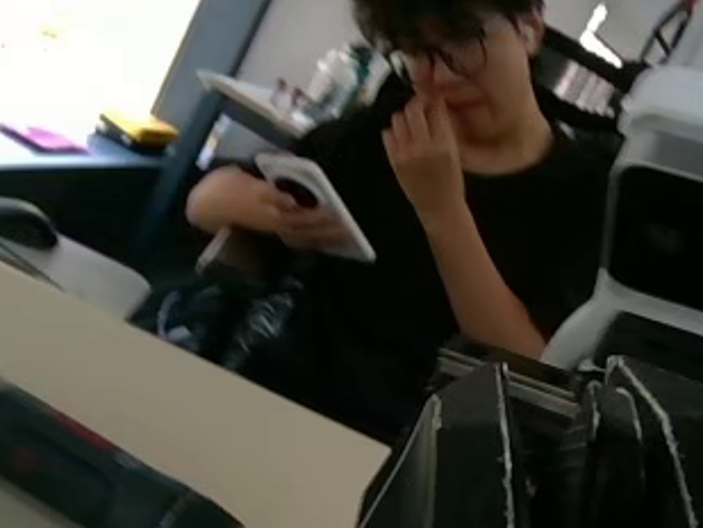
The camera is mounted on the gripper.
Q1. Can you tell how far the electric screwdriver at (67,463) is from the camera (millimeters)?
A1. Approximately 408 mm.

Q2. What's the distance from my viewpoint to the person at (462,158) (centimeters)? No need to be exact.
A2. The depth is 108 cm.

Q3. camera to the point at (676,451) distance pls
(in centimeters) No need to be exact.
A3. It's 7 cm away.

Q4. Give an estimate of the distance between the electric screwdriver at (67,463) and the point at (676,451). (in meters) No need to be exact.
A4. They're about 0.38 m apart.

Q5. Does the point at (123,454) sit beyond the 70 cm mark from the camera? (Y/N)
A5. N

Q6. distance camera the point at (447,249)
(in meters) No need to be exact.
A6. 0.99 m, roughly.

